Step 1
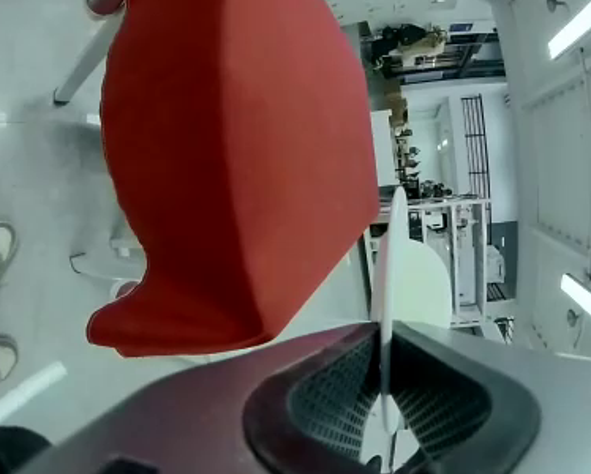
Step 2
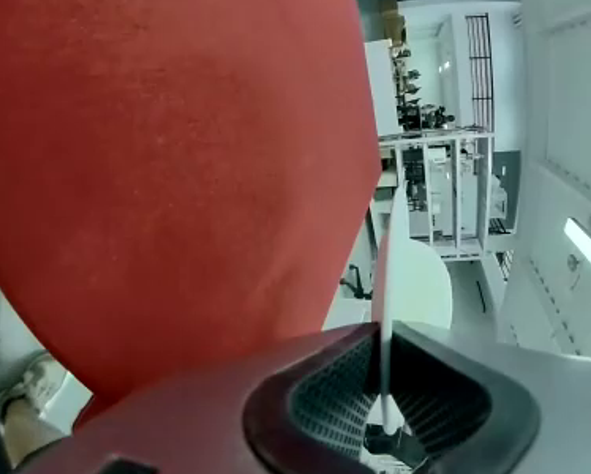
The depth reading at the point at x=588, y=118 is 942 mm.
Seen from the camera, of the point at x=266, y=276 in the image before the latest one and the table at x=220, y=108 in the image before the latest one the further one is the point at x=266, y=276 in the image before the latest one.
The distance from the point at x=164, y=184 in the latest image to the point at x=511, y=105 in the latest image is 6961 mm.
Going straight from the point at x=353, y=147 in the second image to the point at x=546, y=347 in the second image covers 4200 mm.
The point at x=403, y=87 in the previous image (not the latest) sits 4374 mm from the camera.
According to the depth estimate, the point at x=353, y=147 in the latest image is 408 mm from the camera.
